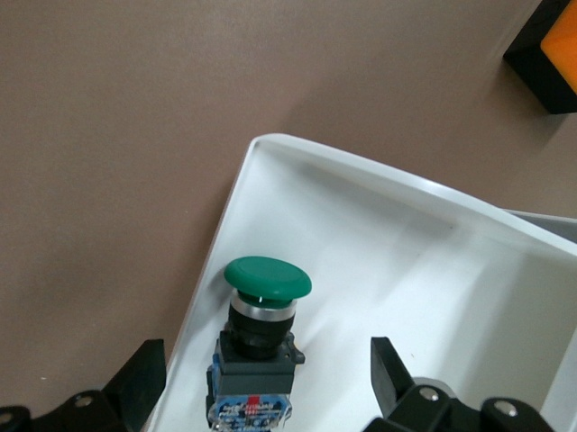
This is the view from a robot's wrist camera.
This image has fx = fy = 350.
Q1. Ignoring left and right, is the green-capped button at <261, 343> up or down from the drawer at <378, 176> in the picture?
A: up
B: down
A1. B

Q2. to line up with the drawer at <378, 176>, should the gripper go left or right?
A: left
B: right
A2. B

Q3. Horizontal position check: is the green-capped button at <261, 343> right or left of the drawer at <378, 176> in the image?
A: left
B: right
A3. A

